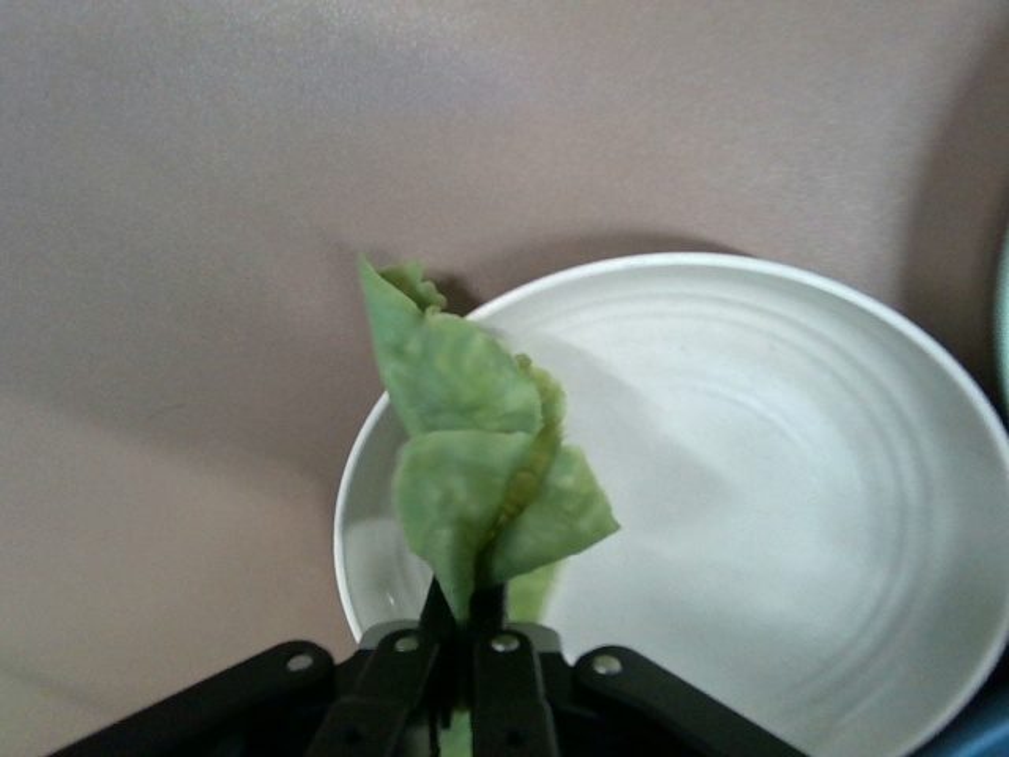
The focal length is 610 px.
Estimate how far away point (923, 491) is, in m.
0.17
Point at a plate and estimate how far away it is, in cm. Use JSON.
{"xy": [796, 456], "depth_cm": 18.2}
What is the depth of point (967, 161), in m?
0.16
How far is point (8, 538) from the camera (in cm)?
23.7
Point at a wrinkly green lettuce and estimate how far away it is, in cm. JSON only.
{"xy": [495, 500], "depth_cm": 13.1}
